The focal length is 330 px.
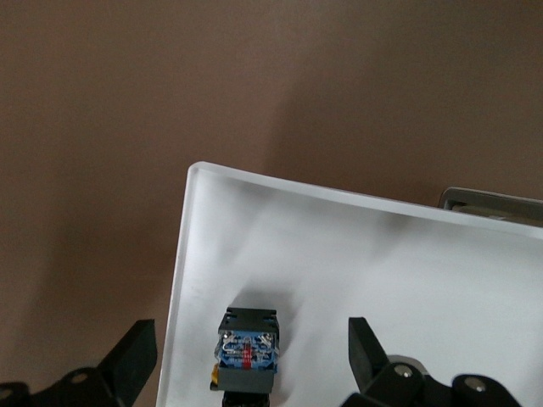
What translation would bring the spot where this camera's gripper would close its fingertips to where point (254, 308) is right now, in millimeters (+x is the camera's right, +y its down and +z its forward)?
(-2, 10, 56)

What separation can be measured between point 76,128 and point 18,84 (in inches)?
2.66

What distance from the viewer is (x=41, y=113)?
1.059ft

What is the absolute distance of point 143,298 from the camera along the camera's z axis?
13.90 inches

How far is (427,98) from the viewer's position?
0.33 m

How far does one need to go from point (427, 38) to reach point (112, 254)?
1.268 feet

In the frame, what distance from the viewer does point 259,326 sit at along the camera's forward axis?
0.20 metres

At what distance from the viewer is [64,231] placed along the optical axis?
341 mm

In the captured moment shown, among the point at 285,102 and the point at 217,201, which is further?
the point at 285,102

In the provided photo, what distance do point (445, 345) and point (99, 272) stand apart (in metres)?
0.33

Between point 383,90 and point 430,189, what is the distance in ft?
0.37

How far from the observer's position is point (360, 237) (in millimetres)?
208

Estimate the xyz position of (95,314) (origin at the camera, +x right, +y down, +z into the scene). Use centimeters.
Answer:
(-19.4, 11.9, 35.5)

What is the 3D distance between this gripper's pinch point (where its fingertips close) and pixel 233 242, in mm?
62

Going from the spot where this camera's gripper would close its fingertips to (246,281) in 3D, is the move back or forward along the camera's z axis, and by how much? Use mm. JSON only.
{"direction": "forward", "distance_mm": 53}

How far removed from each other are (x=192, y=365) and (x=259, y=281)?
0.08m

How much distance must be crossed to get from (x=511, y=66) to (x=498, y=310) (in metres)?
0.25

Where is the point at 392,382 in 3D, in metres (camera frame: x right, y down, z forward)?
(0.036, 0.054, 0.098)

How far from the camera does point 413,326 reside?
0.708 feet

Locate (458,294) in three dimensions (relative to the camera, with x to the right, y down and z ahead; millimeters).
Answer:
(119, 58, 209)

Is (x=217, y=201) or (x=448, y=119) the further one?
(x=448, y=119)

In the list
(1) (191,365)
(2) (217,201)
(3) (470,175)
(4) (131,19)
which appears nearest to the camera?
(2) (217,201)

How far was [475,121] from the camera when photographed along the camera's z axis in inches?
12.99

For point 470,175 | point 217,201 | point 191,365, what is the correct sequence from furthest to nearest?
point 470,175, point 191,365, point 217,201

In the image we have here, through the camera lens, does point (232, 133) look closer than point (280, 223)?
No

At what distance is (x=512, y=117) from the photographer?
330mm

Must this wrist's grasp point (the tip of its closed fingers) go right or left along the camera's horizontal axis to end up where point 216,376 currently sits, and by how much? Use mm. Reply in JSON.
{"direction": "left", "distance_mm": 24}
